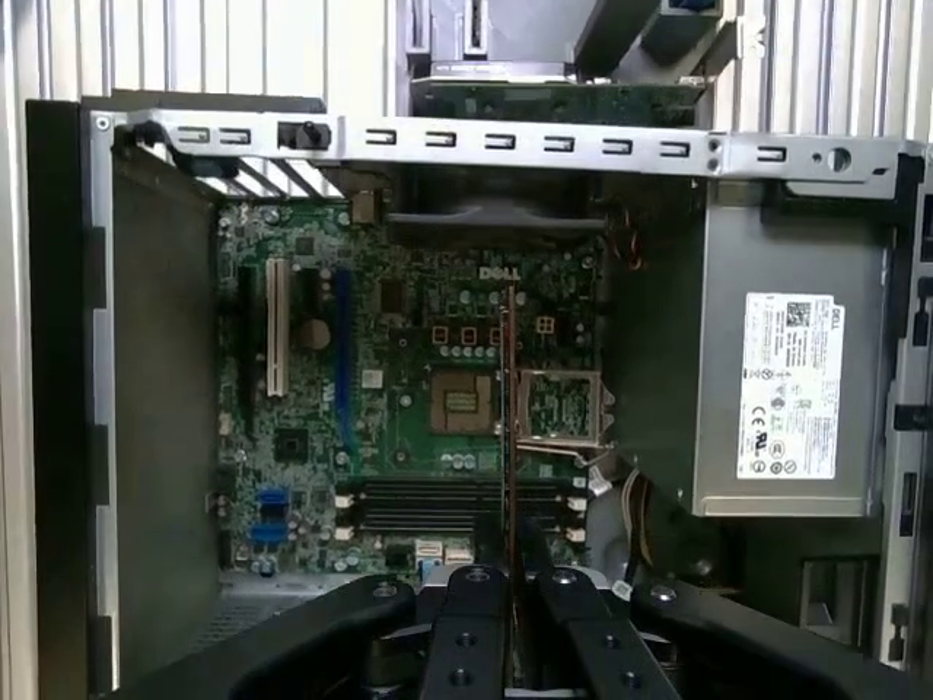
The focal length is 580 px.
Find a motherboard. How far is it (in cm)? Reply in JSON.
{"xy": [360, 350], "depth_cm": 37.5}
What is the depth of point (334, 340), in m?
0.371
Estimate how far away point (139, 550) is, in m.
0.282
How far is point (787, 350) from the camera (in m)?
0.239
